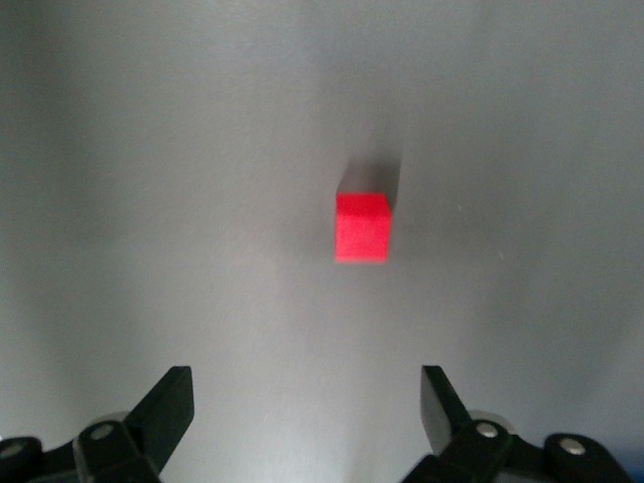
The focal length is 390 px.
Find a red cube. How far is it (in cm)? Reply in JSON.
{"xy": [363, 215], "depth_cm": 24.8}
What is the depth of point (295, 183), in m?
0.276
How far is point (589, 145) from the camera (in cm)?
26.2
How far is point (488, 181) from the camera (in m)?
0.276
